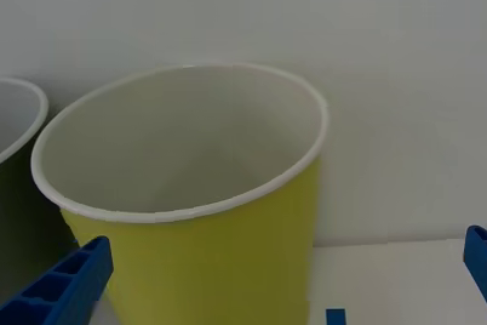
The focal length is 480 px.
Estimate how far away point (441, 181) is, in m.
0.51
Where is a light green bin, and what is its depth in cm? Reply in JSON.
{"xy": [201, 240], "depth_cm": 27.4}
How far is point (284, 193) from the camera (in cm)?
28.5
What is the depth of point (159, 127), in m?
0.42
